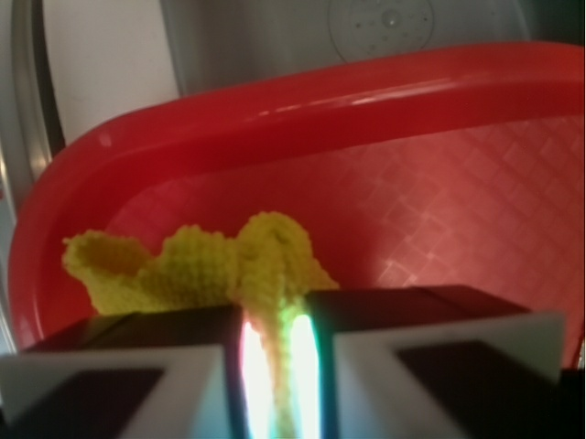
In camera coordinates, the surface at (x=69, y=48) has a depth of 9.5 cm.
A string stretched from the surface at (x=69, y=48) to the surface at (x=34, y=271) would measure 7.4 cm.
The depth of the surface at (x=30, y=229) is 8.2 cm.
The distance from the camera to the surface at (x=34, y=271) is 8.4 cm.
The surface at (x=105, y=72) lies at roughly 9.6 cm from the camera.
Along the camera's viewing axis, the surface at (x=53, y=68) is 9.5 cm out.
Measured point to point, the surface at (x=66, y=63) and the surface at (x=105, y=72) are 1.5 cm apart.
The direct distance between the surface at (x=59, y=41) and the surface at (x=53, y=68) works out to 0.9 cm.
